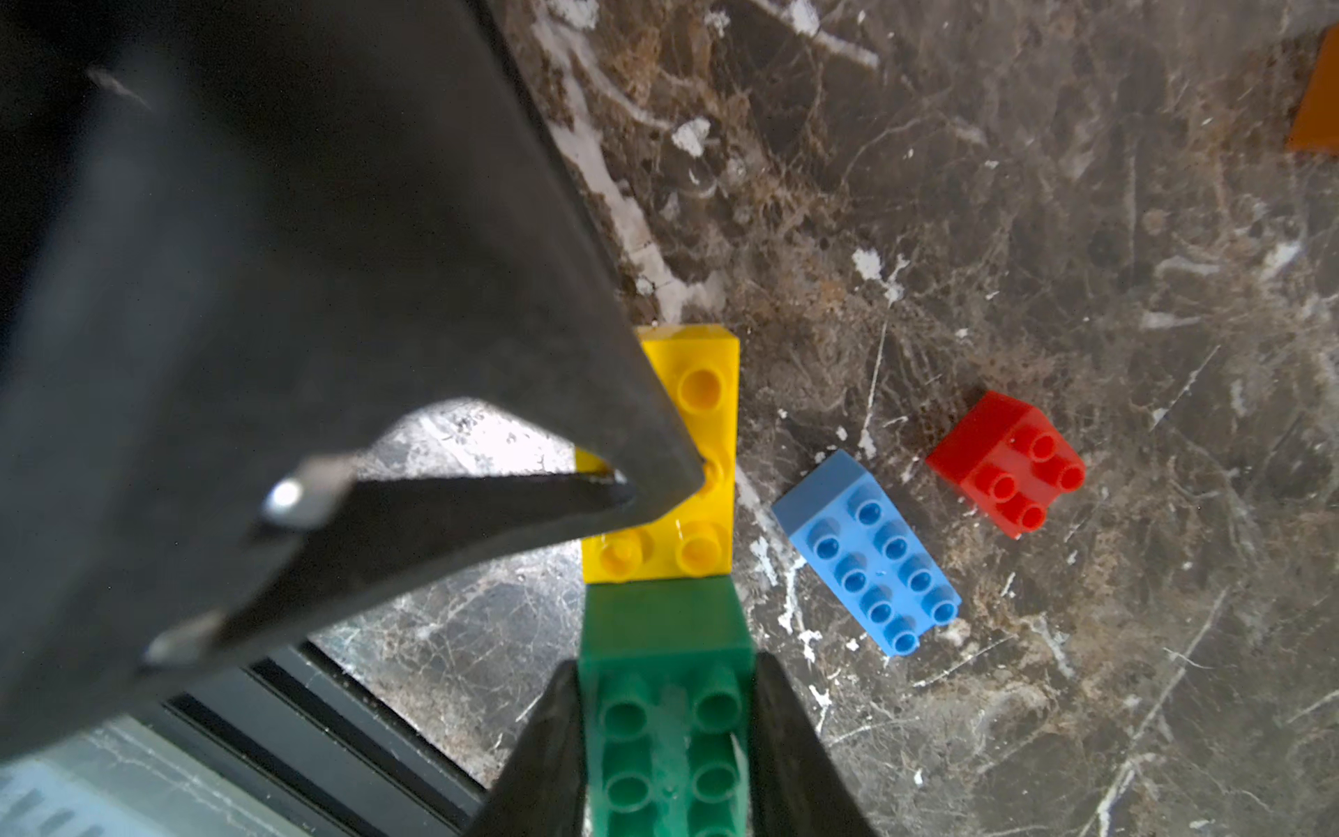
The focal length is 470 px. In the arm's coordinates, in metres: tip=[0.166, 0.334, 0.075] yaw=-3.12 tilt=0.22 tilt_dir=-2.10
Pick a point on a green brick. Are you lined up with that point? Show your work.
Green brick: at (666, 723)
Spot straight below the gripper: (670, 685)
Gap right in the image ~ -0.002 m
Gap up in the image ~ 0.002 m
Image right, in the arm's axes = (cos(yaw), sin(yaw)) = (cos(-3.12), sin(-3.12)) = (-1.000, -0.022)
Image up, in the arm's axes = (-sin(yaw), cos(yaw)) = (0.022, -1.000)
Move = gap right * image right + gap up * image up = -0.002 * (-1.000, -0.022) + 0.002 * (0.022, -1.000) = (0.002, -0.002) m
Goal = tip + move = (0.166, 0.334) + (0.002, -0.002) = (0.168, 0.332) m
Length of the move = sqrt(0.002**2 + (-0.002)**2) = 0.003 m
Lined up (within 0.02 m)? 0.003 < 0.02, so yes
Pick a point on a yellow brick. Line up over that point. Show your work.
Yellow brick: at (707, 391)
Spot straight below the gripper: (670, 685)
Gap right in the image ~ 0.007 m
Gap up in the image ~ 0.055 m
Image right, in the arm's axes = (cos(yaw), sin(yaw)) = (cos(-3.12), sin(-3.12)) = (-1.000, -0.022)
Image up, in the arm's axes = (-sin(yaw), cos(yaw)) = (0.022, -1.000)
Move = gap right * image right + gap up * image up = 0.007 * (-1.000, -0.022) + 0.055 * (0.022, -1.000) = (-0.006, -0.055) m
Goal = tip + move = (0.166, 0.334) + (-0.006, -0.055) = (0.160, 0.279) m
Length of the move = sqrt((-0.006)**2 + (-0.055)**2) = 0.055 m
Lined up before moving (within 0.02 m)? 0.055 >= 0.02, so no
